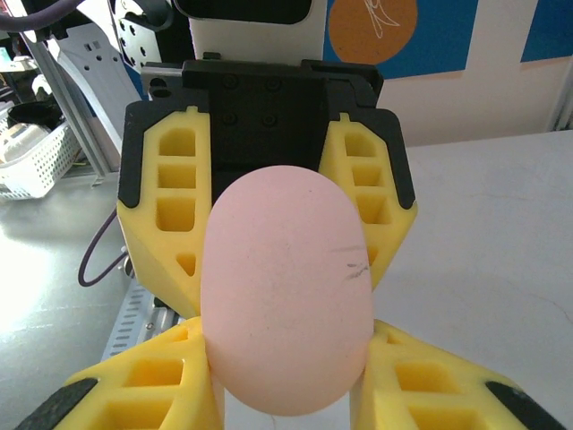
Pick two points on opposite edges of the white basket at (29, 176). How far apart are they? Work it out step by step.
Actual size ≈ 9.0 cm
Opposite edges: (28, 152), (51, 188)
Size in the image = sqrt((51 - 28)^2 + (188 - 152)^2) = 43 px
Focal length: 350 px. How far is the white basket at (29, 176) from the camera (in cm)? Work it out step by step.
Depth = focal length * actual size / size in the image = 350 * 9.0 / 43 = 73.3 cm
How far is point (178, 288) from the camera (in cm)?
8.9
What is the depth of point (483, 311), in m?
0.423
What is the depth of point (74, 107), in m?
0.679
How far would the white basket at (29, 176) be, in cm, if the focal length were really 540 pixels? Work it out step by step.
Depth = focal length * actual size / size in the image = 540 * 9.0 / 43 = 113.0 cm
